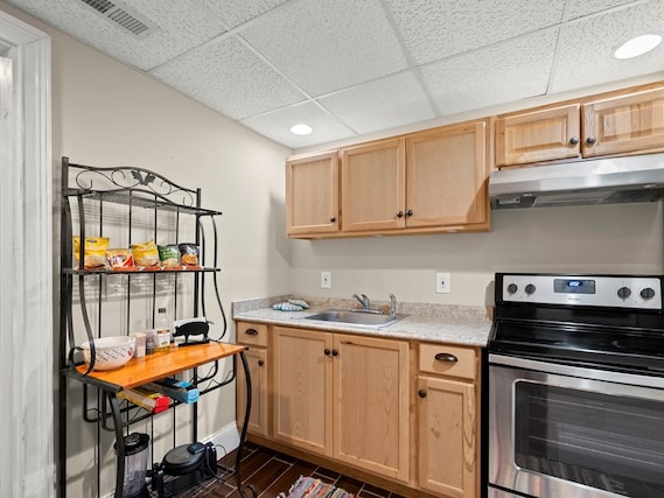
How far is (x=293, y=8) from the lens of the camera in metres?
1.33

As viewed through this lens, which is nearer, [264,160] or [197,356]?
[197,356]

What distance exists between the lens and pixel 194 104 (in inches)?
81.4

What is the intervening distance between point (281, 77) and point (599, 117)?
5.27 feet

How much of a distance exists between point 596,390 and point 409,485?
3.36 ft

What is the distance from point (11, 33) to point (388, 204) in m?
1.91

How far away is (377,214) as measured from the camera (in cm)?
218

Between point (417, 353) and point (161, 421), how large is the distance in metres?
1.46

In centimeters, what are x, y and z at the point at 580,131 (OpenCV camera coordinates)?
(123, -58, 165)

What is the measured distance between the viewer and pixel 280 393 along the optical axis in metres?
2.14

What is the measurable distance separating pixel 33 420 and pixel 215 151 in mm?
1668

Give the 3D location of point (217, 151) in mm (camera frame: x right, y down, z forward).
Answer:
(-774, -662, 2222)

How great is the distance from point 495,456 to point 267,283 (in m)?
1.83

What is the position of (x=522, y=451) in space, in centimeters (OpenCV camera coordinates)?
(84, 90, 148)

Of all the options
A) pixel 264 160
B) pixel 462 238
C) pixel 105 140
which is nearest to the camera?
pixel 105 140

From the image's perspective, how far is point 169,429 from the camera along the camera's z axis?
1870 mm

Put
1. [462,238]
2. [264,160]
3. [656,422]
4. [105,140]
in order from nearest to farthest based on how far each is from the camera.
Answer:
[656,422] → [105,140] → [462,238] → [264,160]

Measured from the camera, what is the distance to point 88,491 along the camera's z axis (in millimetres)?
1519

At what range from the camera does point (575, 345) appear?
152 centimetres

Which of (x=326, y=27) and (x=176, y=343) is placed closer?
(x=326, y=27)

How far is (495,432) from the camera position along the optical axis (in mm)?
1508

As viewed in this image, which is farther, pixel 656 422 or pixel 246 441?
pixel 246 441

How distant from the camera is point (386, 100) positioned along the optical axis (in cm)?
210
